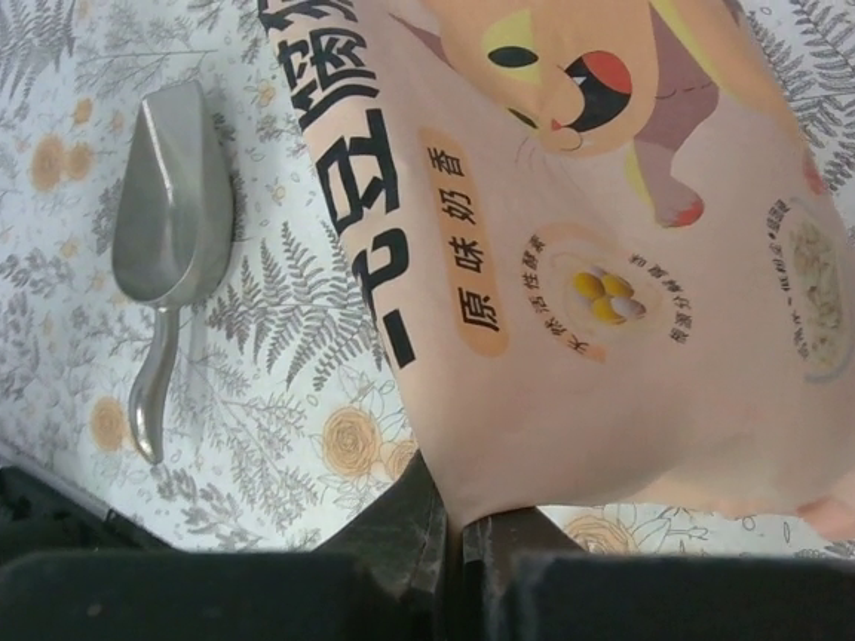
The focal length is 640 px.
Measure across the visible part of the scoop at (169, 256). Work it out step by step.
True size ≈ 22.2 cm
Opposite edges: (138, 449), (198, 84)
Apparent size = √((198 − 138)² + (449 − 84)²) = 370 px
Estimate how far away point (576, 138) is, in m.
0.152
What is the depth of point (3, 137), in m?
0.535
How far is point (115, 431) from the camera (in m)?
0.455
